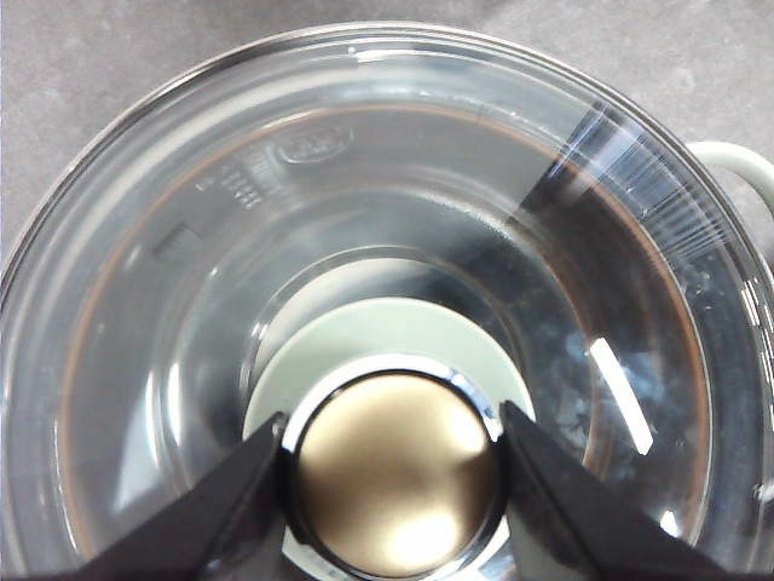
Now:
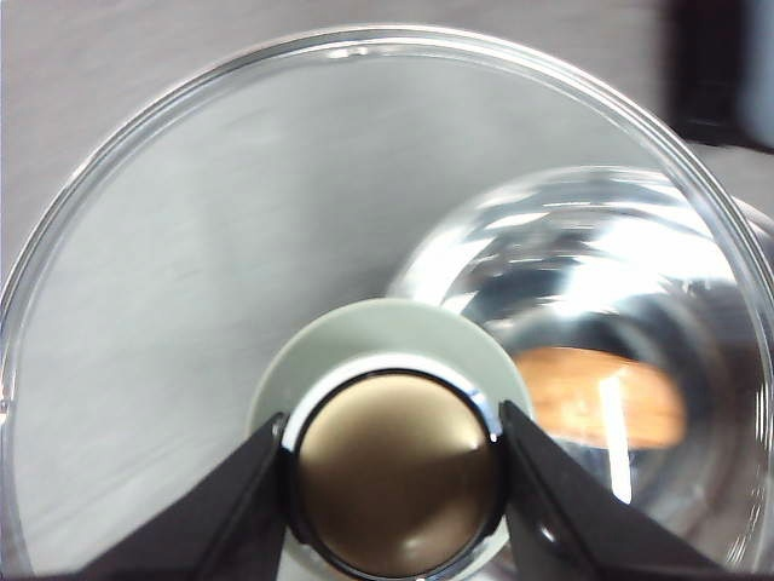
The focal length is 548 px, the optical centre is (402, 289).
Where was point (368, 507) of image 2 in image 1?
on the gripper
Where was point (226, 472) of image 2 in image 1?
on the gripper
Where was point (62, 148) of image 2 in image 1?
out of view
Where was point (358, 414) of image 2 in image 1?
moved
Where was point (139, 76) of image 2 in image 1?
out of view
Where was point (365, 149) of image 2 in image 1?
[42, 110]
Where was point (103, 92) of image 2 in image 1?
out of view
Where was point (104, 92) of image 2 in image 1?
out of view
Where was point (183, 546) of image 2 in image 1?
on the gripper
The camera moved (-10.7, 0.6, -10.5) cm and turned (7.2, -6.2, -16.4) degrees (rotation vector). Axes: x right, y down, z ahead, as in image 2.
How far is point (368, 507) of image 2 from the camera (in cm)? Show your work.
Same point in image 1: it moves with the camera, so can't triangulate
Depth: about 8.3 cm
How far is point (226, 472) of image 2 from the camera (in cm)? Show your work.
Same point in image 1: it moves with the camera, so can't triangulate
Depth: about 8.5 cm
